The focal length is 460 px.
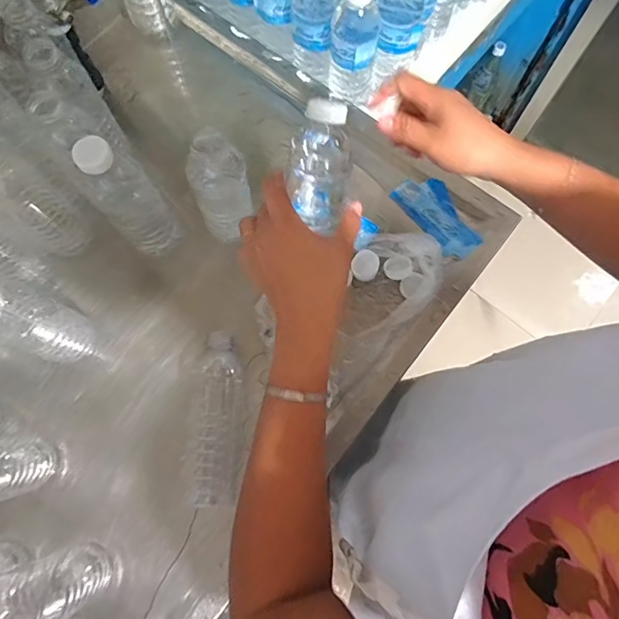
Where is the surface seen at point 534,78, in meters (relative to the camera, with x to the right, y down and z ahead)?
(0.676, -0.693, 1.388)

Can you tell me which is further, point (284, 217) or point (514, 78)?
point (514, 78)

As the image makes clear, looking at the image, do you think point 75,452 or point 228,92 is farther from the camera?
point 228,92

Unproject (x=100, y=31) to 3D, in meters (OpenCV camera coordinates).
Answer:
(-0.285, -0.379, 0.630)

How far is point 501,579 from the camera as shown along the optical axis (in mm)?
202

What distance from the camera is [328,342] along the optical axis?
35.7 cm

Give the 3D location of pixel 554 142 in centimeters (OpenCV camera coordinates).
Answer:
(81.7, -55.6, 154.0)

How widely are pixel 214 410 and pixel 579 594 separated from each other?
34.8 cm

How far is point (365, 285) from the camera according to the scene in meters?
0.54

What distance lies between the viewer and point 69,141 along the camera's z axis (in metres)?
0.45

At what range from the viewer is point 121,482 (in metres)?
0.53

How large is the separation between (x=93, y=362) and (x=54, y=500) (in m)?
0.15

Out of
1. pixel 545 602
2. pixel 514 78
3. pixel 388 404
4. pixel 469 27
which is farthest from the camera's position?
pixel 514 78

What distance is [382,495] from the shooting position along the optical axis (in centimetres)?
32.7

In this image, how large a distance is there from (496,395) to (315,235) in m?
0.18

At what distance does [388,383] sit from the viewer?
20.06 inches

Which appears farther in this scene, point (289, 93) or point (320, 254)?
point (289, 93)

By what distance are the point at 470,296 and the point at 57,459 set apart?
1237mm

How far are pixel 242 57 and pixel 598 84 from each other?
167.2cm

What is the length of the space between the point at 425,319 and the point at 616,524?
336 mm

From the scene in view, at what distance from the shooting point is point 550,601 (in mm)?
180

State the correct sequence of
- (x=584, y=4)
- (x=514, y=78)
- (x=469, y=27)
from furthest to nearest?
(x=514, y=78), (x=584, y=4), (x=469, y=27)

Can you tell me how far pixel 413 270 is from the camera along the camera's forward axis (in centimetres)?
53.0
